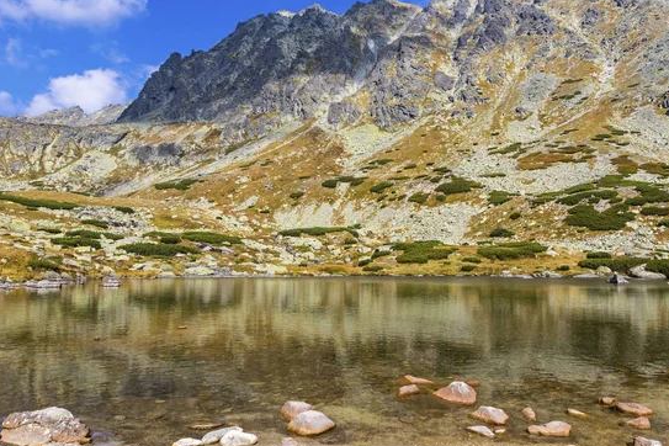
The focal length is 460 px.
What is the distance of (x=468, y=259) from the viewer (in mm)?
59100

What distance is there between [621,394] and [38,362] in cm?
1755

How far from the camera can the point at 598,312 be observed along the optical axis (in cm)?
2664

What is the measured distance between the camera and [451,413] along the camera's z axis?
430 inches

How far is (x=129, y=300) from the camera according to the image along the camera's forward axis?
31.9 metres

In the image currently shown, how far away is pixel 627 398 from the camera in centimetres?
1189

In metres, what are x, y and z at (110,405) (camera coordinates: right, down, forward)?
(-5.45, 4.46, 11.39)

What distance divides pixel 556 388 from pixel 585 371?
2.44 metres

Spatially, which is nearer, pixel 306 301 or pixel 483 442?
pixel 483 442

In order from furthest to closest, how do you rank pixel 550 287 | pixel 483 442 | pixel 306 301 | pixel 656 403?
pixel 550 287, pixel 306 301, pixel 656 403, pixel 483 442

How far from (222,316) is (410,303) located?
41.1 ft

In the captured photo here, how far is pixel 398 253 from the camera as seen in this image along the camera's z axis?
66801 mm

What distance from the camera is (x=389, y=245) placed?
7114cm

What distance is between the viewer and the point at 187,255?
60.6m

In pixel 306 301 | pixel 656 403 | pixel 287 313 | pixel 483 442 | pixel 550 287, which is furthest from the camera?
pixel 550 287

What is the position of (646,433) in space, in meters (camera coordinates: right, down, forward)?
(6.65, 4.49, 9.66)

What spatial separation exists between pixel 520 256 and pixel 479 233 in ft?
48.2

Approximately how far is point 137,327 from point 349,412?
14662 millimetres

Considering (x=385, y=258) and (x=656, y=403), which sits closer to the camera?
(x=656, y=403)

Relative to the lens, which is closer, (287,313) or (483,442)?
(483,442)

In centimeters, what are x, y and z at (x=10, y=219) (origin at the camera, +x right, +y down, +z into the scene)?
(-4250, -37, 6202)

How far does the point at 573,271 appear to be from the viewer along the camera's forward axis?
52.2 m

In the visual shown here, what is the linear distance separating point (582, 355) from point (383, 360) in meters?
7.26
